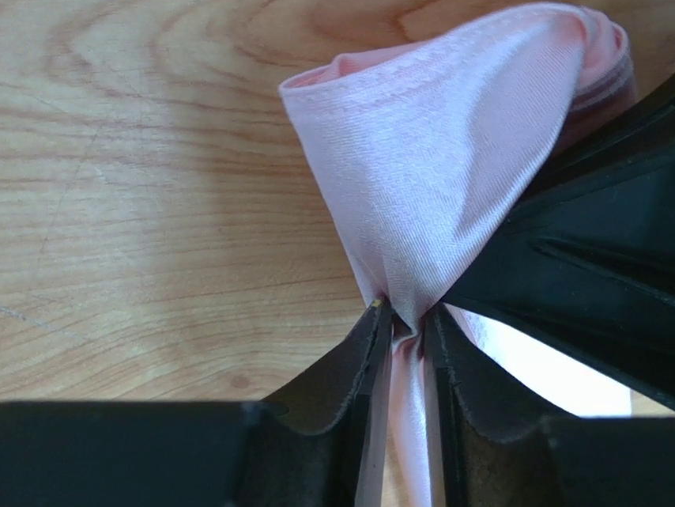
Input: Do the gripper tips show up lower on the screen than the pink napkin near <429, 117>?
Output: yes
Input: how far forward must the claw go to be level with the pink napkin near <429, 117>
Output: ~1.2 centimetres
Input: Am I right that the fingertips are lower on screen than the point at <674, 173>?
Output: yes
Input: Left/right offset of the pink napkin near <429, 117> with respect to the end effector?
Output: 0.5 centimetres to the right
